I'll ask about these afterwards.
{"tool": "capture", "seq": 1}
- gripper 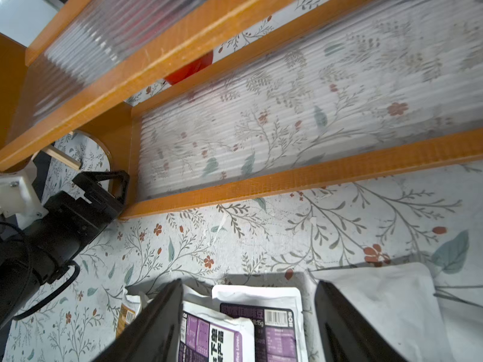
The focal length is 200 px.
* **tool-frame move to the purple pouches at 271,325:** 0.02 metres to the right, 0.11 metres down, 0.05 metres forward
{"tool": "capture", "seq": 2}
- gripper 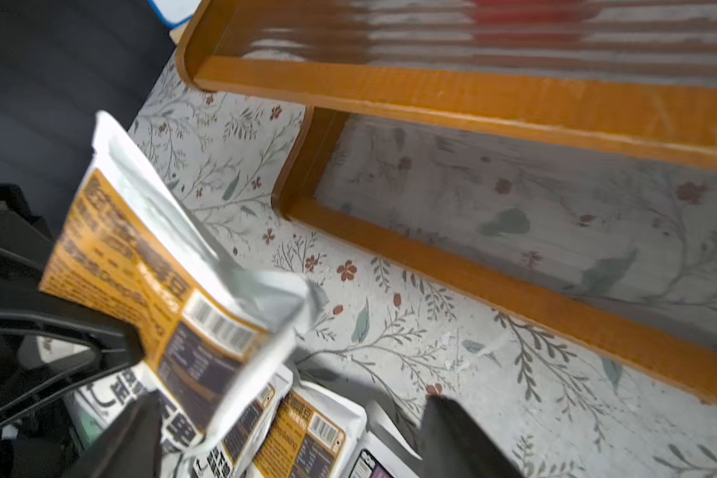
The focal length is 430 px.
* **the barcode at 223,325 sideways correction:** 0.02 metres to the left
